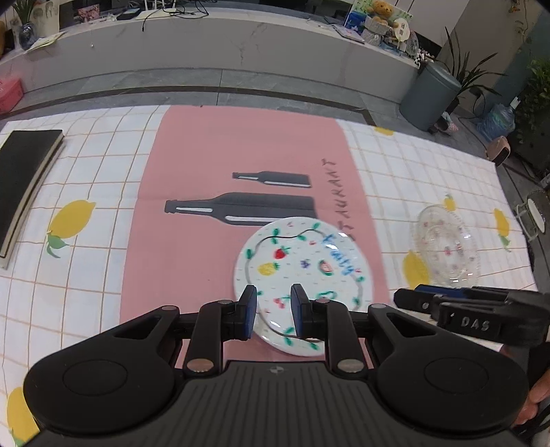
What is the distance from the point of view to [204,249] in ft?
0.857

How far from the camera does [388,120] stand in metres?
1.268

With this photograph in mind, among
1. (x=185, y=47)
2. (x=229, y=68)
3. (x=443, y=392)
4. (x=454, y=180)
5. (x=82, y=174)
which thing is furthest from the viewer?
(x=229, y=68)

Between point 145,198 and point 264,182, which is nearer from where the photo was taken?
point 145,198

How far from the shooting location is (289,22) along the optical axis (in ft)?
3.329

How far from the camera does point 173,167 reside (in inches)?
11.91

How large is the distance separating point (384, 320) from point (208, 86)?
1.288 metres

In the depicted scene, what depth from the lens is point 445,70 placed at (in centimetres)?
106.6

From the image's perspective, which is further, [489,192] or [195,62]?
[195,62]

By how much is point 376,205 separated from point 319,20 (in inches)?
58.50

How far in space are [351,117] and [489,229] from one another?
3.192 ft

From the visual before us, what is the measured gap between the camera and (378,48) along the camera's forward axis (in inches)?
44.01

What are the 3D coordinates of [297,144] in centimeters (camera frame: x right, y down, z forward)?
(3.2, -12.7, 37.1)

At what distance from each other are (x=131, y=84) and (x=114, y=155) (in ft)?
3.558

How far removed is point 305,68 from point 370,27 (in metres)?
0.498

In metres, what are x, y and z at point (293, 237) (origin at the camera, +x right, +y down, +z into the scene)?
(0.020, 0.009, 0.282)

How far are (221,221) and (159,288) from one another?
10.1cm

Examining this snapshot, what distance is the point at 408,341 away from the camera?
6.5 centimetres

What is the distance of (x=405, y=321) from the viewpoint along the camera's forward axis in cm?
8.1

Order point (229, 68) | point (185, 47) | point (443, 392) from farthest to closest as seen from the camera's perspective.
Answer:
point (229, 68), point (185, 47), point (443, 392)

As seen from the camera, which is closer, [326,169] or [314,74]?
[326,169]

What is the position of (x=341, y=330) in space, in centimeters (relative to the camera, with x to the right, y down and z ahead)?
(2.2, 3.3, 7.8)

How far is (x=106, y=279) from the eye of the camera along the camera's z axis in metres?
0.220
